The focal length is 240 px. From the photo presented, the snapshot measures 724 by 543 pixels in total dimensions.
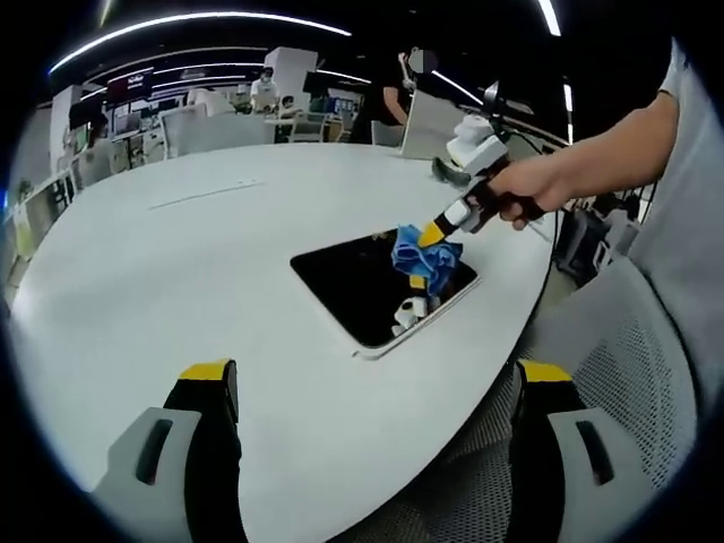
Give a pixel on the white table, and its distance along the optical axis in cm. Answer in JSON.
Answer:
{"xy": [170, 294], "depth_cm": 22.3}

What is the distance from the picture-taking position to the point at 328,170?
0.769 meters

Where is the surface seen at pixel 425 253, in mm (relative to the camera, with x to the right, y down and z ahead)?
(77, -21, 331)

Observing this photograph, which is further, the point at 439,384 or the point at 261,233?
the point at 261,233

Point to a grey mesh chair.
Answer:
(634, 385)

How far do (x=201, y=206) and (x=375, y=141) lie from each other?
141.7 centimetres

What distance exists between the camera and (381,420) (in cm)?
16.7

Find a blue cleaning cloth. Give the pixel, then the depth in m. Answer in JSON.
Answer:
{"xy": [421, 256], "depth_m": 0.329}

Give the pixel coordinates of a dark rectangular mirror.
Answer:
(379, 283)

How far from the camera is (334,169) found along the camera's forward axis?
791mm

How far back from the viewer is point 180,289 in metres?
0.235

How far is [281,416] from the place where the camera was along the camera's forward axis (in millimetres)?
154

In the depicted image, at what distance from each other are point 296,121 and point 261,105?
2.428 feet

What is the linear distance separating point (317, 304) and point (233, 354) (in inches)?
4.27

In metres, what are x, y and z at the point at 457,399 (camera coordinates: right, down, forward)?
(0.080, 0.122, 0.188)

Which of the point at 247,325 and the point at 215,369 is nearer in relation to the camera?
the point at 215,369

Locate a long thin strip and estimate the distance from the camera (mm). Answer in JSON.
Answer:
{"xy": [204, 195], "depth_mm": 486}

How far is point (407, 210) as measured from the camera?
54.0 centimetres

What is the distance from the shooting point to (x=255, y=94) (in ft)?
9.119

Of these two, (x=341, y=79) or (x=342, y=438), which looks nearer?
(x=342, y=438)

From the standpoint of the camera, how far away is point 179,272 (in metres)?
0.258

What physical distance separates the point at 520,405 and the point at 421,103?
4.261 feet
